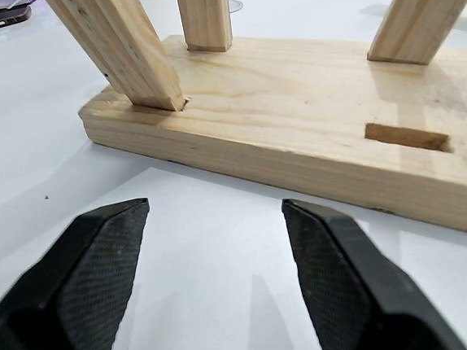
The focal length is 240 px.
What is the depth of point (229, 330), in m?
0.10
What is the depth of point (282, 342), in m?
0.09
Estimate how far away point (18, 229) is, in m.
0.14
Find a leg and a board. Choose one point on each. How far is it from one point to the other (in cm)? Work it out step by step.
Leg: pixel (428, 5), depth: about 13.5 cm
Board: pixel (277, 112), depth: about 14.1 cm
Difference across the image: about 10.3 cm
Depth difference = 14.1 - 13.5 = 0.6 cm
Distance = sqrt(difference across the image^2 + depth difference^2) = sqrt(10.3^2 + 0.6^2) = 10.3 cm
